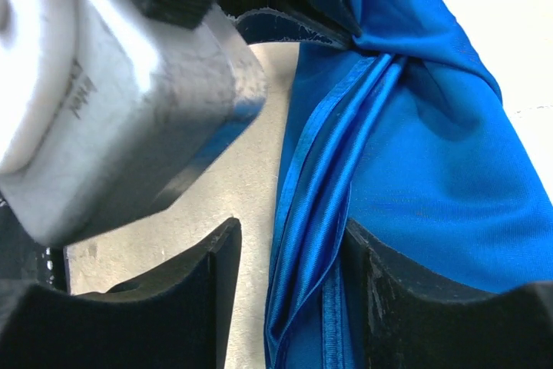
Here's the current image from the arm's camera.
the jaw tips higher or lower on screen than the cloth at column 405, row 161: lower
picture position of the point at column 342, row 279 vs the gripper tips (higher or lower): lower
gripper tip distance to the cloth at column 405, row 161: 2.5 inches
